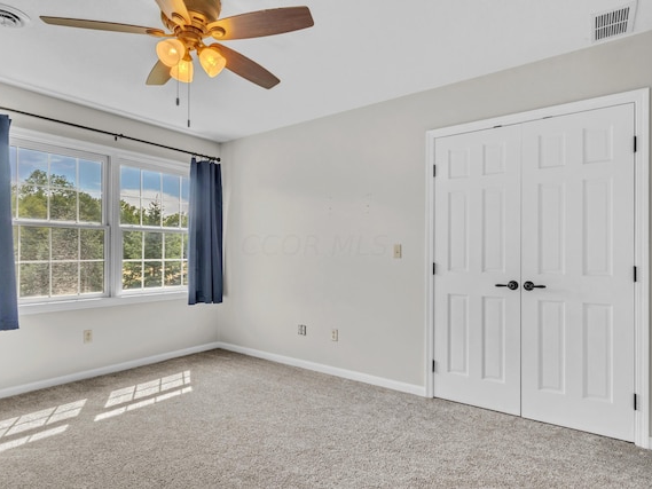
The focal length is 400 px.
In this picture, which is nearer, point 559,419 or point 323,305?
point 559,419

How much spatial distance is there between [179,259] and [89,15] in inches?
111

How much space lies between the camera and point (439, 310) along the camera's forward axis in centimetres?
334

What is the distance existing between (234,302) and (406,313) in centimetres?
226

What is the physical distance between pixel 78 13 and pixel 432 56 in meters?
2.27

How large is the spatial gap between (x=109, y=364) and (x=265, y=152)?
9.05 feet

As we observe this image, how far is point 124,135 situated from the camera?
159 inches

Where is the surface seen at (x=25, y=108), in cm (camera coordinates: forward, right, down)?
(334, -257, -116)

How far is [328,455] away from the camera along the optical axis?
2404 millimetres

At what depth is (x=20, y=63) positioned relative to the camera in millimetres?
2910

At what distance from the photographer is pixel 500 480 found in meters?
2.17

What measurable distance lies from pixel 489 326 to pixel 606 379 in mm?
765

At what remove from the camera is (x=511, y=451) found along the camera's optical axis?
2469mm

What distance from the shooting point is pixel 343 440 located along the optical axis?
2.59m

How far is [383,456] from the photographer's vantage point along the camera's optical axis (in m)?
2.40

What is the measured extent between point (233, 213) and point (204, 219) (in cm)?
38

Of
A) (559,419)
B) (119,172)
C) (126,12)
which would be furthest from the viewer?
(119,172)

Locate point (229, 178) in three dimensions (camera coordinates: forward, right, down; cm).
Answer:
(495, -120, -83)

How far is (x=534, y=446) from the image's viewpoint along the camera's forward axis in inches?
100

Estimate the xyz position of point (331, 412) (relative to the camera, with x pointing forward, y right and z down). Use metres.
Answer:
(3.03, 0.04, 1.27)

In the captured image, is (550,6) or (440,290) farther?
(440,290)

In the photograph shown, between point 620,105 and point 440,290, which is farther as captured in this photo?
point 440,290

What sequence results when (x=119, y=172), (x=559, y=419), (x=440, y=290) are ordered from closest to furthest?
(x=559, y=419), (x=440, y=290), (x=119, y=172)
